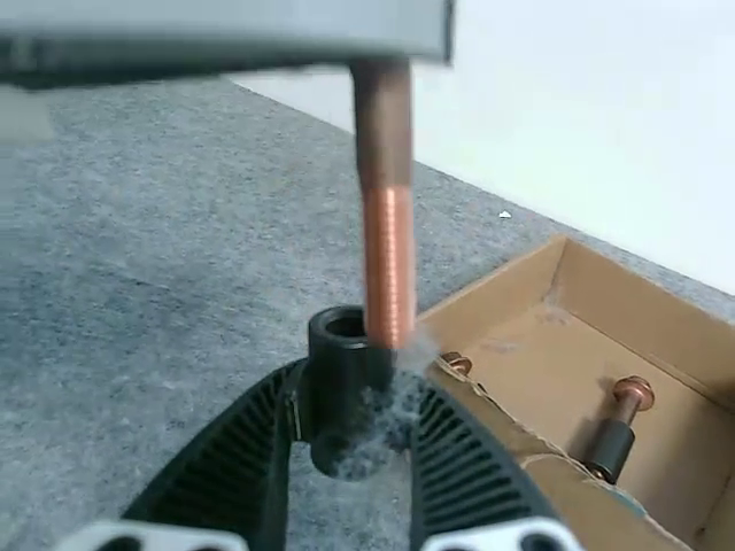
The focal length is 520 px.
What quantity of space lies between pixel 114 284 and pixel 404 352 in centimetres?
26.1

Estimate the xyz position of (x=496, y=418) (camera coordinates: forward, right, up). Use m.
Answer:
(0.219, 0.049, -0.060)

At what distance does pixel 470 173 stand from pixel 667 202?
6.75 inches

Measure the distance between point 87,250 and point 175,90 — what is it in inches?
12.21

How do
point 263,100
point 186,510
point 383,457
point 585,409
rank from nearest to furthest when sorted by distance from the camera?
point 186,510
point 383,457
point 585,409
point 263,100

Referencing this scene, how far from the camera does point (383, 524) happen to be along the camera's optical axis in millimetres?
219

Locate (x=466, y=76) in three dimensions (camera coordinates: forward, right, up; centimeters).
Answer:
(46.2, 7.7, 17.8)

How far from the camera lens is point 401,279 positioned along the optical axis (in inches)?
4.08

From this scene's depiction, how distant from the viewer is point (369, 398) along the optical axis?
10.6cm

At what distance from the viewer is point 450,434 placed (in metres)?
0.100

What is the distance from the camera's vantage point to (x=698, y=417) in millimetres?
297

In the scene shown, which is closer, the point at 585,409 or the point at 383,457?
the point at 383,457

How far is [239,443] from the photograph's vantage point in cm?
9.4

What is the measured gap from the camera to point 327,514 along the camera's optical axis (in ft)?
0.716

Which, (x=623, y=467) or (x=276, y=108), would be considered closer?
(x=623, y=467)

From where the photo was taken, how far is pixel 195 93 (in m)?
0.576

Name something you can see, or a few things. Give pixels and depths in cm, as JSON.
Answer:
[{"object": "copper bolt", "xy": [386, 206], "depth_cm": 9.7}, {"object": "black sleeve", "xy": [341, 392], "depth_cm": 10.7}]

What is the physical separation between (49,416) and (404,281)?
0.688 feet
